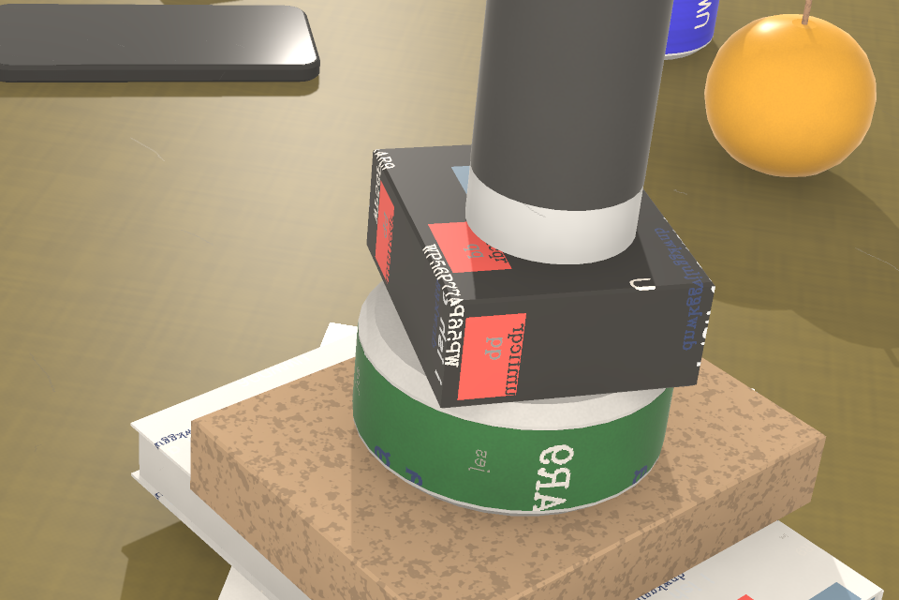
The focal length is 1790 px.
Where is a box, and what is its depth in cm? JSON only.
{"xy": [524, 307], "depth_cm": 42.2}
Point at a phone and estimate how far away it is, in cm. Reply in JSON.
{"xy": [155, 43], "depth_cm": 79.1}
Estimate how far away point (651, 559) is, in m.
0.465
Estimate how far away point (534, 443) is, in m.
0.439
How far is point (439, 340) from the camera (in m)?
0.428
